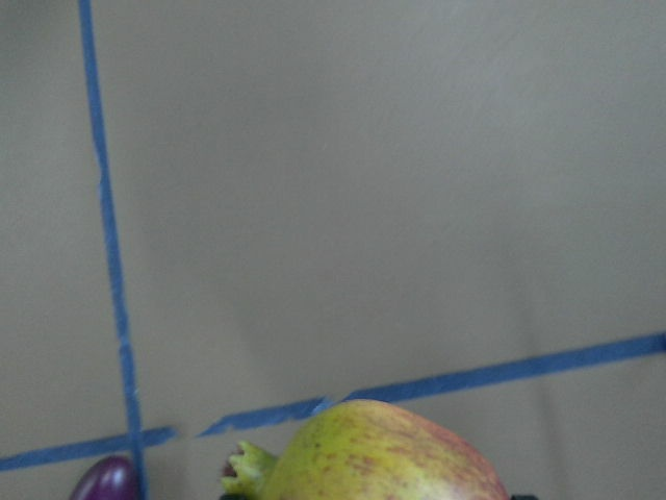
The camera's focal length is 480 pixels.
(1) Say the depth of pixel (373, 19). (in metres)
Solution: 0.302 metres.
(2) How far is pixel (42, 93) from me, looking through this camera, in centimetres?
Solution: 35.2 centimetres.
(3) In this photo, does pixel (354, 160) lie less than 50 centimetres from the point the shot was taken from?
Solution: Yes.
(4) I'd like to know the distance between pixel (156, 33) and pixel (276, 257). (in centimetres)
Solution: 18.4 centimetres.
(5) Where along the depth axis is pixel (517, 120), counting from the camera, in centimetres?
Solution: 27.5 centimetres.
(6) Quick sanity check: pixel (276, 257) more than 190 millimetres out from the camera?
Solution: Yes.
